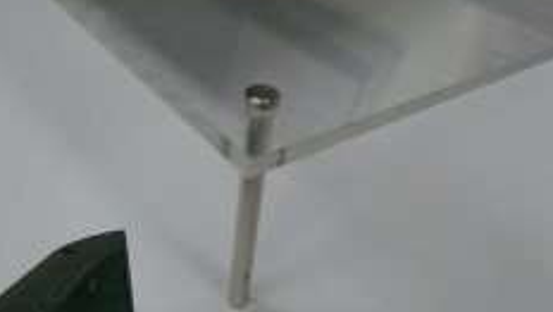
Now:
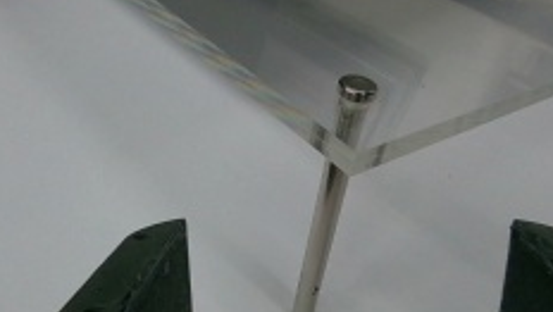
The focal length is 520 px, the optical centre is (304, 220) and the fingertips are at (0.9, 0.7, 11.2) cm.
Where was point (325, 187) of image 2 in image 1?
[243, 187]
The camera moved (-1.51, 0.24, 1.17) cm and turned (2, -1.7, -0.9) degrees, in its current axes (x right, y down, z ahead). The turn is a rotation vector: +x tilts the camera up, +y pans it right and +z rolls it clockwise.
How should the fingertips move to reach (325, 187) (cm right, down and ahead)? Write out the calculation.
Same point in image 1: (243, 187)
Lens distortion: small
Without the rotation = (243, 187) rotated by (-2, 1.7, 0.9) degrees = (259, 204)
Parallax in x = 259 - 325 = -66 px
Pixels from centre = 259 - 304 = -45 px
Depth = (focal length · move right - pixels from centre · move ahead) / parallax = (520 · (-1.51) - (-45) · 1.17) / (-66) = (-785.2 - (-52.65)) / (-66) = -732.55 / (-66) = 11.1 cm
Right of the camera = (x - centre x) · depth / focal length = (325 - 304) · 11.1 / 520 = 0.4 cm
Down from the camera = (y - centre y) · depth / focal length = (187 - 220) · 11.1 / 520 = -0.7 cm
From the fingertips = (right, down, depth) - fingertips = (0.4, -0.7, 11.1) - (0.9, 0.7, 11.2) = (-0.5, -1.4, -0.1) cm
Between the fingers? maybe
